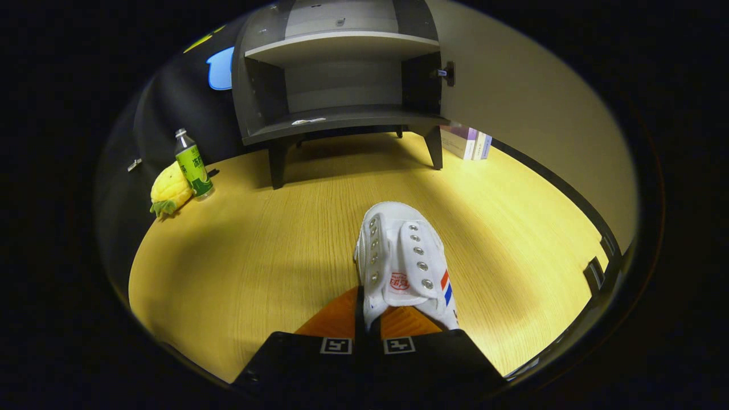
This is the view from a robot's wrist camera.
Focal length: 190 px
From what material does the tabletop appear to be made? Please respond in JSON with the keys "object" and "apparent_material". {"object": "tabletop", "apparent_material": "wood or a wood-grain laminate"}
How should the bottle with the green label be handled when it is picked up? It should be grasped gently but securely around its body and kept upright, so that it is neither crushed nor tipped over.
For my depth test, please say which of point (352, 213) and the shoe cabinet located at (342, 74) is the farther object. the shoe cabinet located at (342, 74)
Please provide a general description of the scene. The photograph is a wide-angle view of a light, wood-grained surface, with a gripper bearing black-and-white markers at the bottom edge and a white shoe in front of it. A dark grey cabinet with open shelves and legs stands at the back, with some boxes to its right. On the left are a bottle with a green label and a yellow object with green leaf-like parts.
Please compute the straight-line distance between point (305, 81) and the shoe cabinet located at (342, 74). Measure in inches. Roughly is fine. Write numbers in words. four inches
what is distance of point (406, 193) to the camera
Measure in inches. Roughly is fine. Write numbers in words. eleven inches
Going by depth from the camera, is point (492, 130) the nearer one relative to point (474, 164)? yes
